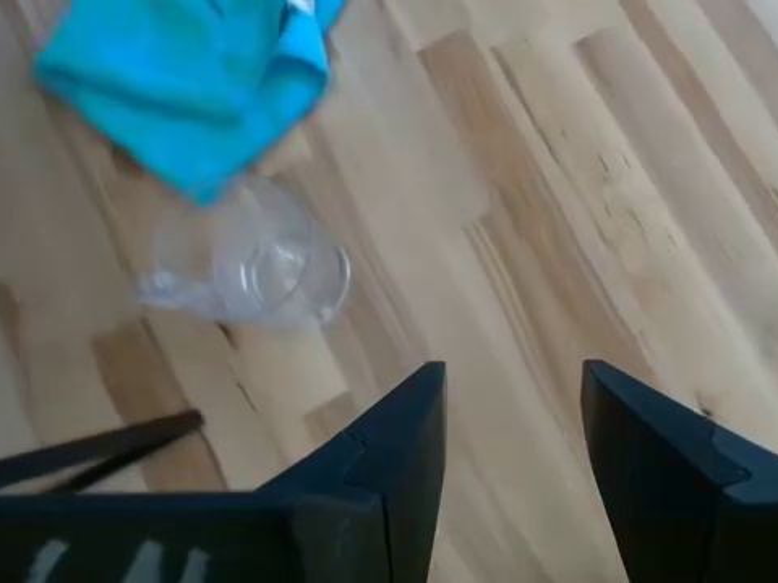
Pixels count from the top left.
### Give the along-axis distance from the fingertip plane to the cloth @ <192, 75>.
26.4cm.

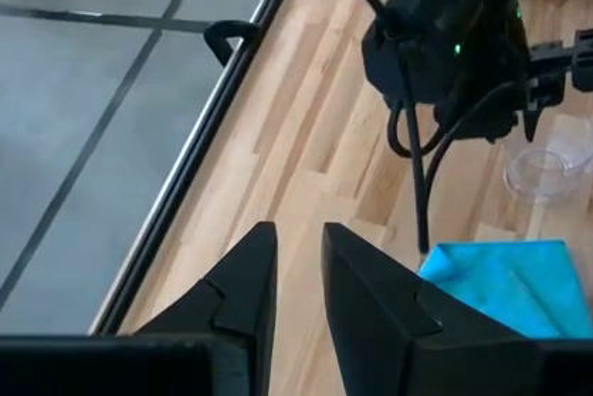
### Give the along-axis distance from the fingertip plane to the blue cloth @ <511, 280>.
26.8cm.

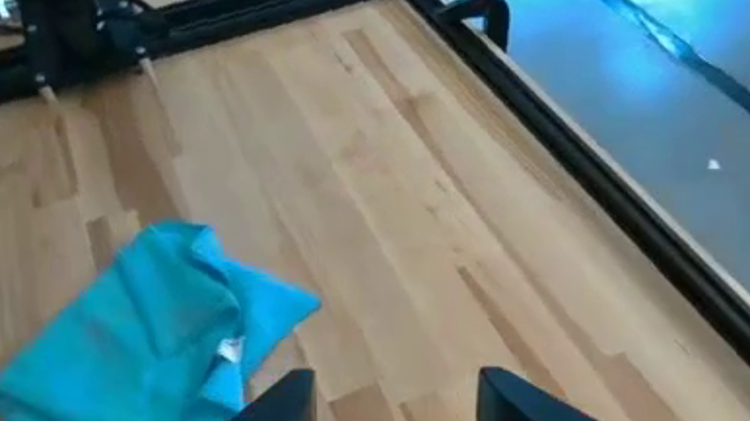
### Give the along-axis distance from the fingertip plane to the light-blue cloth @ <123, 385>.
29.4cm.

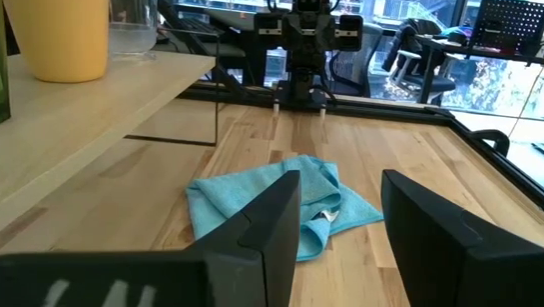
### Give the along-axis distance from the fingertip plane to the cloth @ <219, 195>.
23.6cm.

